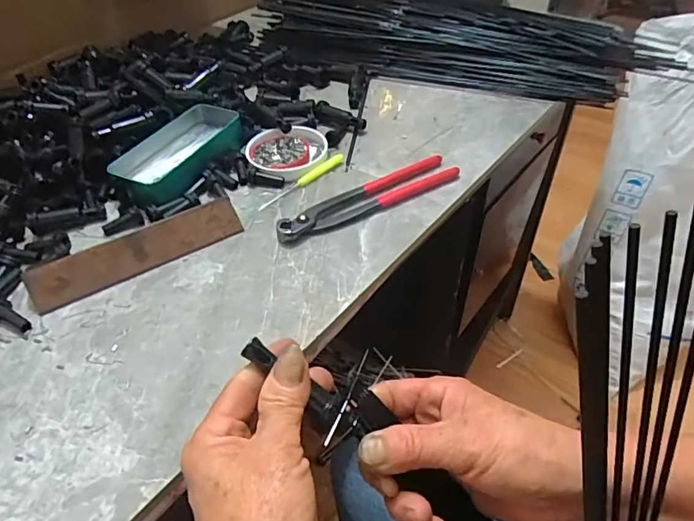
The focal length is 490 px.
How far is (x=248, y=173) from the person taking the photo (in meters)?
0.528

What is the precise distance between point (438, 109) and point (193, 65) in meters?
0.338

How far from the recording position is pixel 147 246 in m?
0.439

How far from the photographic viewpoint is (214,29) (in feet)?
2.914

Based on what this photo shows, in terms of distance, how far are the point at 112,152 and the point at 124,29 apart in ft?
1.338

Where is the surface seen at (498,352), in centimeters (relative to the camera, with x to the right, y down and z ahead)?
(40.4, 24.4, 130.9)

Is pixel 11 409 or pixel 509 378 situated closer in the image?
pixel 11 409

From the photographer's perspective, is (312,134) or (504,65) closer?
(312,134)

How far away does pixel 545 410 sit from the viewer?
4.093ft

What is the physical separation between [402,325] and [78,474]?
736 mm

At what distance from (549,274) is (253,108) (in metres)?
1.213

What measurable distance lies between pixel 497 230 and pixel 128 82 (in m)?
1.035

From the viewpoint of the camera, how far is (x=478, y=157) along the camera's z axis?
554 millimetres

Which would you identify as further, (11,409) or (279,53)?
(279,53)

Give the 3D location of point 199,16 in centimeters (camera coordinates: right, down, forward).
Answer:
(-26.5, -43.9, 88.4)

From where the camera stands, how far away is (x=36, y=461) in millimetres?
319

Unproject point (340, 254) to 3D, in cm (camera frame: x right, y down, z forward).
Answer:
(-0.6, -0.6, 44.5)

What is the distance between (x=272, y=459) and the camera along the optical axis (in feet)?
0.741

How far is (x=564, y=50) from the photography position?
66.5 centimetres

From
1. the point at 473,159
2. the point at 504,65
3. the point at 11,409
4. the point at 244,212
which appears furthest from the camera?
the point at 504,65

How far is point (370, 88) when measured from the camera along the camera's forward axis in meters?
0.680

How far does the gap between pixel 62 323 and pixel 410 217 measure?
0.319 m

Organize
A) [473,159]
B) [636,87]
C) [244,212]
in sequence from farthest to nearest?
1. [636,87]
2. [473,159]
3. [244,212]
